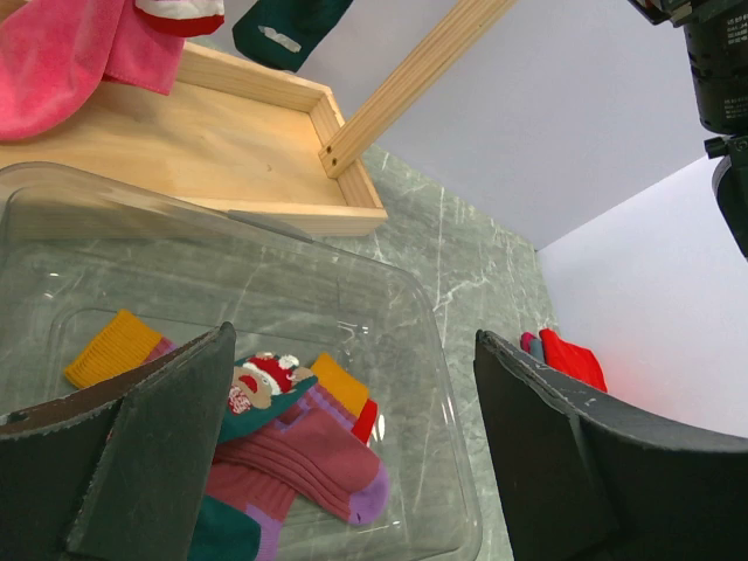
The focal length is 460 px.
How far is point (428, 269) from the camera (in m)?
0.76
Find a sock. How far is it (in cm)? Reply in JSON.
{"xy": [182, 18], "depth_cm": 39.7}
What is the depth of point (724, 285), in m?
0.81
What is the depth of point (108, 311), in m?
0.39
